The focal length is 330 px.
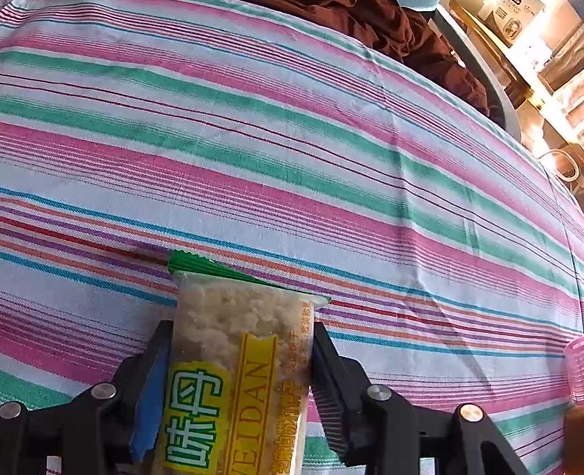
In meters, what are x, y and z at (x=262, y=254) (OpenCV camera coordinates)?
(-0.013, 0.008, 0.147)

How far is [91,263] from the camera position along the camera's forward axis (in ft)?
0.371

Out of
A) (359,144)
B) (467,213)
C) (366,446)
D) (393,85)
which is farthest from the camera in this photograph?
(393,85)

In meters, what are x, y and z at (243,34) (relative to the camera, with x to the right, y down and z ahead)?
(-0.033, -0.162, 0.222)

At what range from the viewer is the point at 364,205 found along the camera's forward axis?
0.613 ft

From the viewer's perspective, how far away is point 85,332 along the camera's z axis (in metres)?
0.101

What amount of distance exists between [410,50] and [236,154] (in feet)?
1.527

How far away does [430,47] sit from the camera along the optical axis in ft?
1.504

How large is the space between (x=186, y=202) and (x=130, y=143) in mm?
45

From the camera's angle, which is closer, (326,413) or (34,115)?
(326,413)

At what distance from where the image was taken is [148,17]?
0.640 ft

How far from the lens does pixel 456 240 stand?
21.1 centimetres

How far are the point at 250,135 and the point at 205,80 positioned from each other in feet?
0.174

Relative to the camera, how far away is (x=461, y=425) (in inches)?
2.68

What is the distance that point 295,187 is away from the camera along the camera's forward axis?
6.77 inches

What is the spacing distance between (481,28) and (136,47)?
978mm

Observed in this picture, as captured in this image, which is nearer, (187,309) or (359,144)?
(187,309)

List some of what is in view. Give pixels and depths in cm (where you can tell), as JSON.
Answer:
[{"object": "WEIDAN snack packet", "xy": [237, 403], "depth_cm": 9.4}, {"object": "striped tablecloth", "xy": [195, 137], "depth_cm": 16.0}, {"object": "pink roller", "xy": [582, 369]}]
